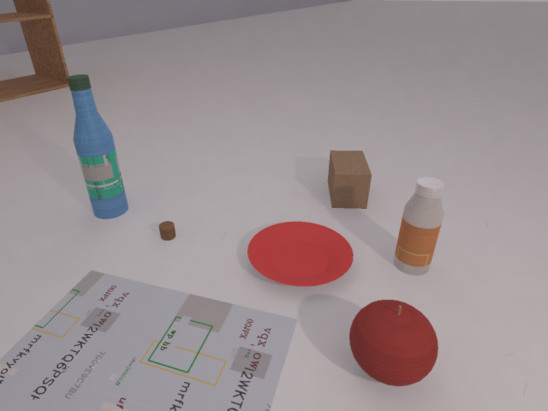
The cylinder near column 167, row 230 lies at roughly 58.2 centimetres from the camera.
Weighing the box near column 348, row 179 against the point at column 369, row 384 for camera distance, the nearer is the point at column 369, row 384.
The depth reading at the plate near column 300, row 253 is 56.0 centimetres.
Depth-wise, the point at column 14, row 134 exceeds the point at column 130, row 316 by 53.7 centimetres.
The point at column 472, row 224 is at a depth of 63.4 centimetres.
